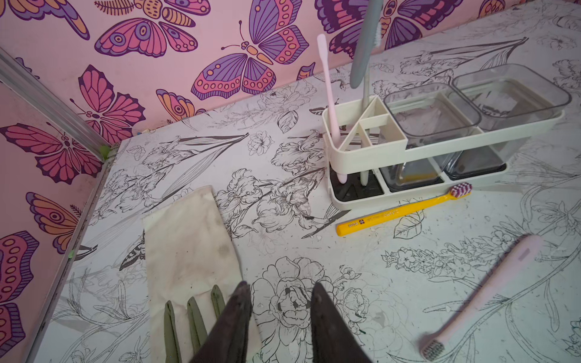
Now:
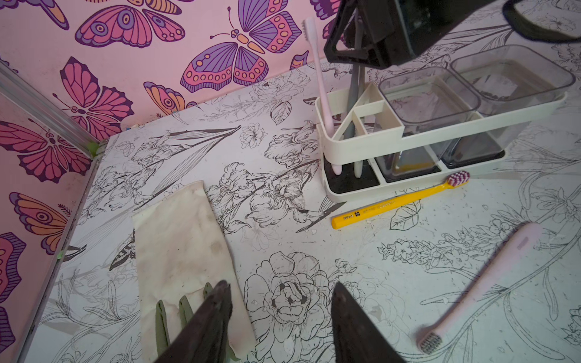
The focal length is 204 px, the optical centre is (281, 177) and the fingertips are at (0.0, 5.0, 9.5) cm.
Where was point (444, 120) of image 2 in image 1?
[446, 134]
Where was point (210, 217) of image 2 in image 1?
[218, 221]
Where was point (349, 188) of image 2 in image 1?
[354, 196]
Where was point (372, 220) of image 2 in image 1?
[376, 228]
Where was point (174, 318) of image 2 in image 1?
[182, 318]
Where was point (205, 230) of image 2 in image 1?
[213, 234]
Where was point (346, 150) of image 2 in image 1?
[351, 160]
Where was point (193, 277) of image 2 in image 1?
[201, 279]
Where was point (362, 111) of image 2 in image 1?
[367, 124]
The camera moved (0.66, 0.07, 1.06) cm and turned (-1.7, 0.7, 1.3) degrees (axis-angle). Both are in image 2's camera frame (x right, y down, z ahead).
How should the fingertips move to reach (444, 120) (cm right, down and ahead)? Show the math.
Same point in image 1: (446, 134)
Lens distortion: small
With the camera's turn undone = (446, 134) rotated by (1.7, -0.7, -1.3) degrees = (442, 124)
Parallax in y = 124 - 120 = 4 px, too small to triangulate
Depth by eye ≈ 19.9 cm
Right of the camera ≈ 16.0 cm
Down from the camera ≈ -5.2 cm
Offset = (right, down, depth) - fingertips = (16.0, -5.2, 19.9) - (0.0, 5.0, 9.5) = (16.0, -10.2, 10.4) cm
Between the fingers? no
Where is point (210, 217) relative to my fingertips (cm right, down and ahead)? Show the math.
Same point in image 1: (218, 221)
Lens distortion: small
With the camera's turn undone = (218, 221) rotated by (1.7, -0.7, -1.3) degrees = (217, 216)
Parallax in x = 217 - 210 = 7 px, too small to triangulate
Depth by eye ≈ 30.4 cm
Right of the camera ≈ -10.4 cm
Down from the camera ≈ 5.6 cm
Offset = (right, down, depth) - fingertips = (-10.4, 5.6, 30.4) - (0.0, 5.0, 9.5) = (-10.4, 0.6, 20.9) cm
Between the fingers? no
